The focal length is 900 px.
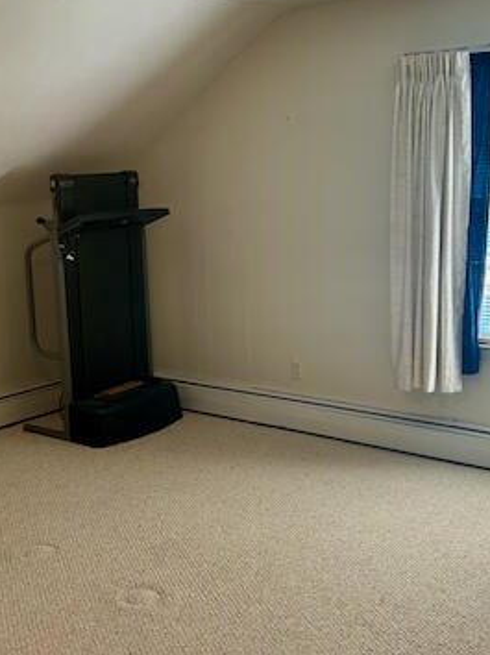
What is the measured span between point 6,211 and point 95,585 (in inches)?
104

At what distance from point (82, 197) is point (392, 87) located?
178 cm

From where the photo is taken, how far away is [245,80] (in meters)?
4.93

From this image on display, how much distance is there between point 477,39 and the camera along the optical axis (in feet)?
13.5

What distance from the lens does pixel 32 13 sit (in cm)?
373

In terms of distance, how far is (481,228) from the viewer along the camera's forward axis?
422 cm

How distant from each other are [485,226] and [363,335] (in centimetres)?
90

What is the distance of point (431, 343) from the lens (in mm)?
4319

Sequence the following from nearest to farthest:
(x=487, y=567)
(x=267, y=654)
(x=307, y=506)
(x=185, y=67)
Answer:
1. (x=267, y=654)
2. (x=487, y=567)
3. (x=307, y=506)
4. (x=185, y=67)

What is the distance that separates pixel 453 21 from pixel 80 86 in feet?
5.95

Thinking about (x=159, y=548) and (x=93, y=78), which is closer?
(x=159, y=548)

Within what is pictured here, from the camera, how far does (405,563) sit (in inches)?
133

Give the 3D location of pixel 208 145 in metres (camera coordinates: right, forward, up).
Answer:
(-0.21, 5.16, 1.05)

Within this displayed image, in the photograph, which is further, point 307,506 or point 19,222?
point 19,222

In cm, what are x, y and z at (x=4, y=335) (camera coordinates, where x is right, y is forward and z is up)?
(-140, 525, -5)

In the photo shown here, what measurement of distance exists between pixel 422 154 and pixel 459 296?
0.69 metres

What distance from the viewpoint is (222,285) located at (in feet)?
17.3

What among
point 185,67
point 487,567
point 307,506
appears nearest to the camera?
point 487,567

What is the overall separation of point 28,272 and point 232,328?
3.98 ft

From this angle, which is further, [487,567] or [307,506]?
[307,506]

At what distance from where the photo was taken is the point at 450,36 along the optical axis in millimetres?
4195

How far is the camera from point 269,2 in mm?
4469

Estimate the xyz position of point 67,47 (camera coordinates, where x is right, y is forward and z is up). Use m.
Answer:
(-0.81, 4.06, 1.27)
